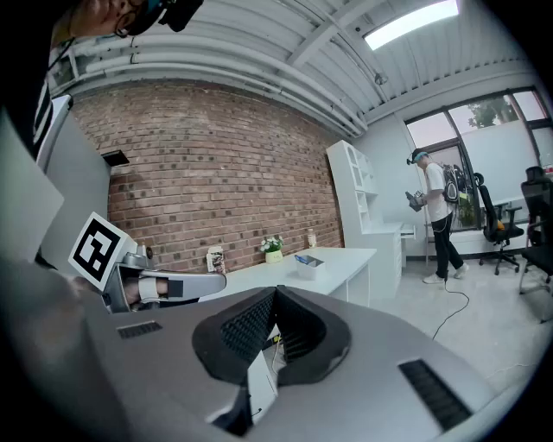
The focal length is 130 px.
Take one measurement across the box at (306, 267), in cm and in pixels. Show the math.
Actual span: about 12.9 cm
Endpoints: (296, 267), (325, 267)
Apparent span = 325 - 296 = 29 px
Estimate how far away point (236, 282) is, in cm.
63.5
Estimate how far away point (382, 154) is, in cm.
189.0
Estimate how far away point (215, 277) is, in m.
0.143
